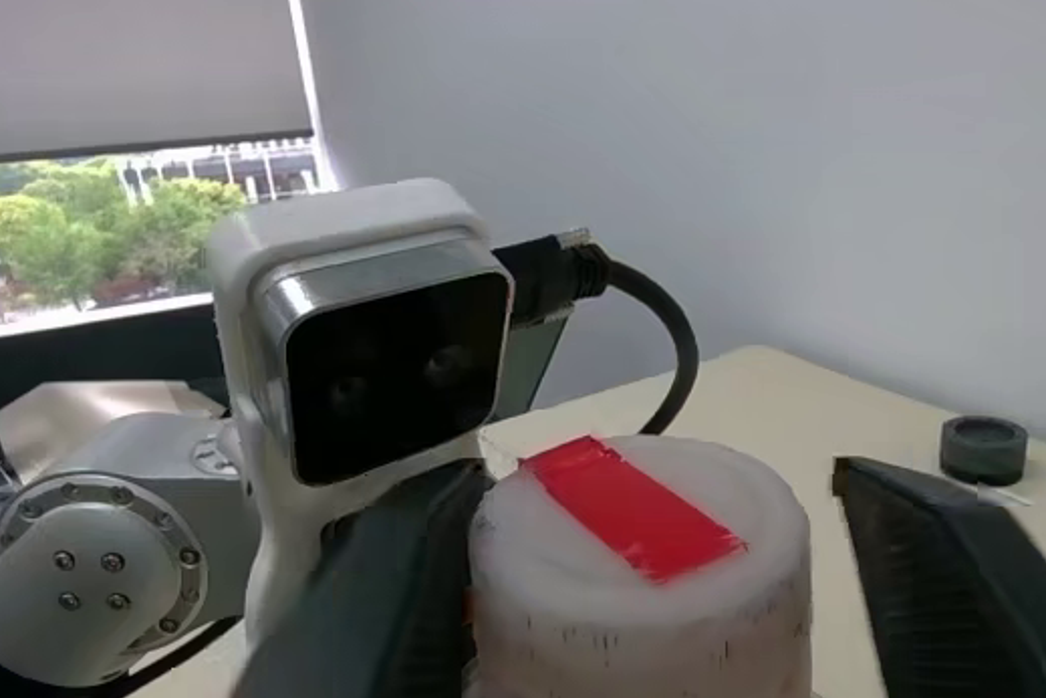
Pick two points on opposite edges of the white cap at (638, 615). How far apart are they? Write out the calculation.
True size ≈ 3.5 cm
Opposite edges: (476, 615), (809, 615)
Apparent size = 809 - 476 = 333 px
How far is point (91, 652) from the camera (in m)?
0.206
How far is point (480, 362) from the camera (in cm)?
13.8
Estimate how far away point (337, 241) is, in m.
0.122
